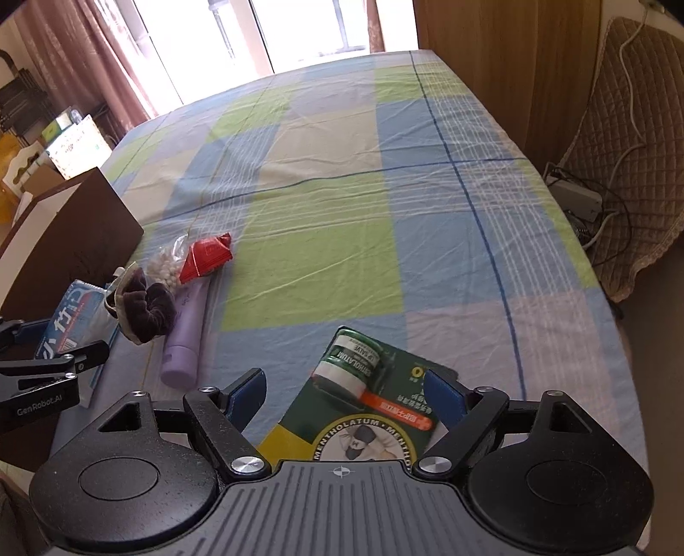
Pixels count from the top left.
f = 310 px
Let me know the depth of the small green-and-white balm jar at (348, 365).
The camera is 0.181 m from the small green-and-white balm jar at (348, 365).
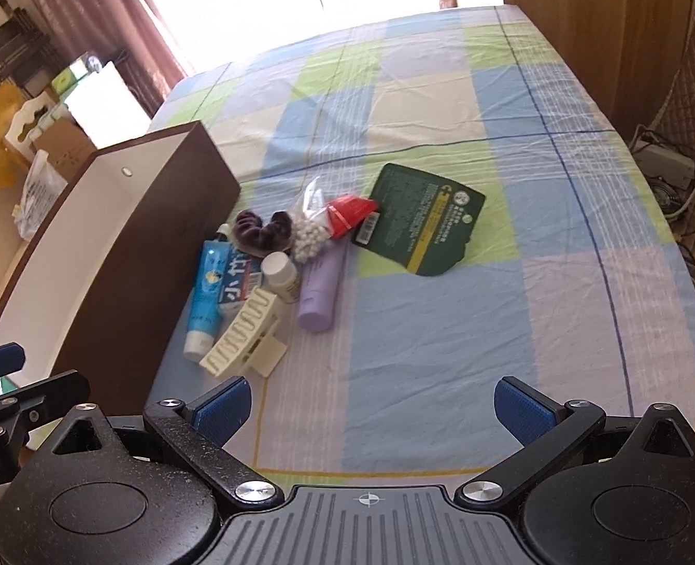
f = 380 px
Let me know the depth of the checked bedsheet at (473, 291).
The camera is 0.316 m from the checked bedsheet at (473, 291).
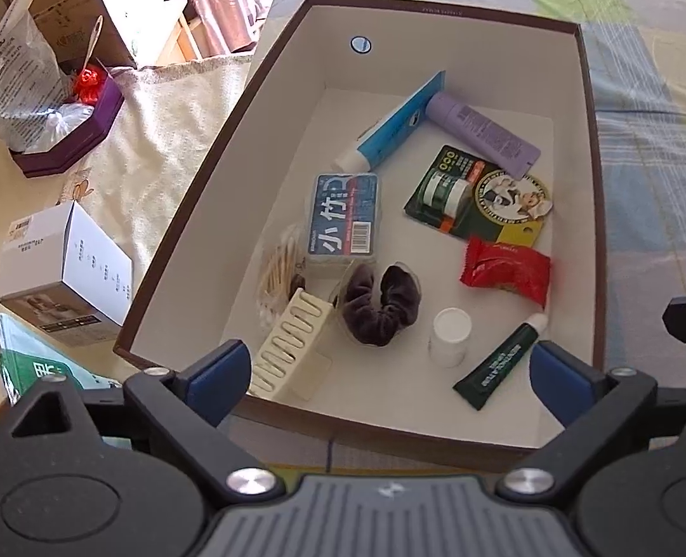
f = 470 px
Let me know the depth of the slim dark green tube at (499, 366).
The camera is 0.311 m from the slim dark green tube at (499, 366).
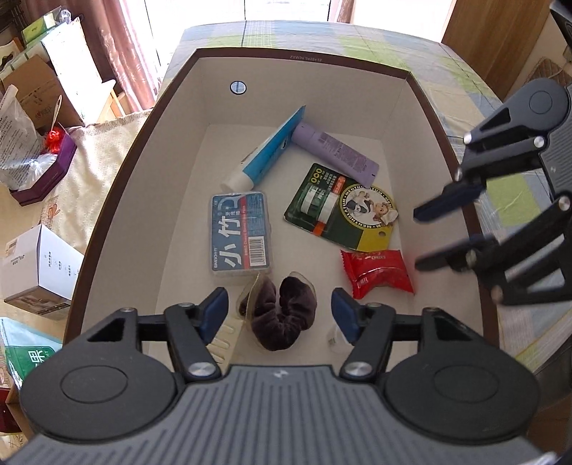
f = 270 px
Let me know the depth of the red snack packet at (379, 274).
The camera is 0.221 m from the red snack packet at (379, 274).
